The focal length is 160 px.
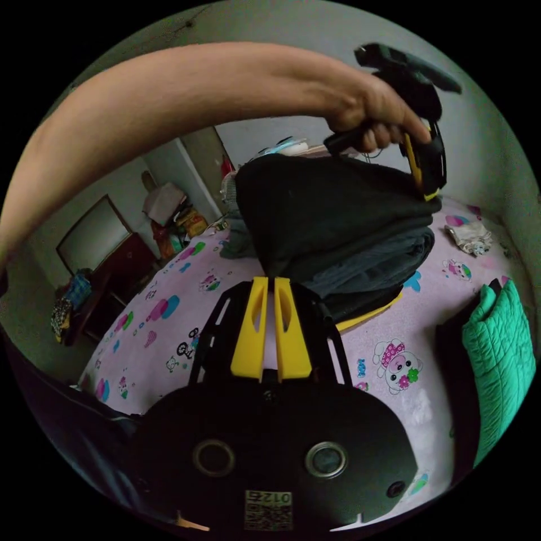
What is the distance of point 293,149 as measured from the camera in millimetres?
464

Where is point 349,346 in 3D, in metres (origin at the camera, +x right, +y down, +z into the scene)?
(0.127, 0.117, 0.224)

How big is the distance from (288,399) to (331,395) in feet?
0.051

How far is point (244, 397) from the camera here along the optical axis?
4.4cm

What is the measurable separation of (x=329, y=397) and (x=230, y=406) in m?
0.034

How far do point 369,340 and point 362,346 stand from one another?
1.7cm

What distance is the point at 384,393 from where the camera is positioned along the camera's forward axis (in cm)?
15.4

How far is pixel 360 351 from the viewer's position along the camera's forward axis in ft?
0.699

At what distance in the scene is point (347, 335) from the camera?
239 mm

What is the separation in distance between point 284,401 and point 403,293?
1.080 ft

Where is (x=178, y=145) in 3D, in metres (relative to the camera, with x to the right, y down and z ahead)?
(-1.218, -1.692, 1.423)

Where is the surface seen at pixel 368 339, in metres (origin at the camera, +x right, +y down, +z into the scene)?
(0.160, 0.107, 0.220)

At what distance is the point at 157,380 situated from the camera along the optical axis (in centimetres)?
27.6

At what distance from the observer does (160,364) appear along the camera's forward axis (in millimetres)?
308

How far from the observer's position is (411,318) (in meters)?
0.210

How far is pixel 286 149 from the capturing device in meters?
0.472
